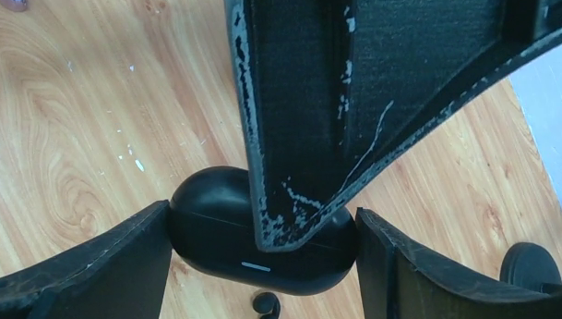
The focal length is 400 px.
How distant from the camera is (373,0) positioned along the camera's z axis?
79mm

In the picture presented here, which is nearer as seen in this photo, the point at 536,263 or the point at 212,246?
the point at 212,246

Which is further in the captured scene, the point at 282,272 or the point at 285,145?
the point at 282,272

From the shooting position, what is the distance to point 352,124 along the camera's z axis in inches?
3.68

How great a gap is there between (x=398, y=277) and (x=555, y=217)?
55.8cm

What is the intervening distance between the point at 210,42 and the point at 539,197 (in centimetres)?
47.3

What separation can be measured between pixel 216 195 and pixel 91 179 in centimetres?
16.7

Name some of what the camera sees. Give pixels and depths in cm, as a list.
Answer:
- black pebble-shaped charging case [243, 257]: 12.6 cm

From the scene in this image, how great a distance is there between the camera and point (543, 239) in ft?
1.674

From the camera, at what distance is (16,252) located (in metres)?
0.228

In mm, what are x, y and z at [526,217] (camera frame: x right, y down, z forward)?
(313, 74, 500)

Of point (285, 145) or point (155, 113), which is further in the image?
point (155, 113)

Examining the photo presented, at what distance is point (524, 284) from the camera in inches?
17.60

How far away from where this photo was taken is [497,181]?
19.02 inches

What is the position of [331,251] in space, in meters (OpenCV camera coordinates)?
(0.016, 0.030, 0.128)

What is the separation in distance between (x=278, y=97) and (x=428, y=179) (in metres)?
0.369

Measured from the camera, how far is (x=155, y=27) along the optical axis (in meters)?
0.297

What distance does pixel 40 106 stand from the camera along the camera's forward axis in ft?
0.816
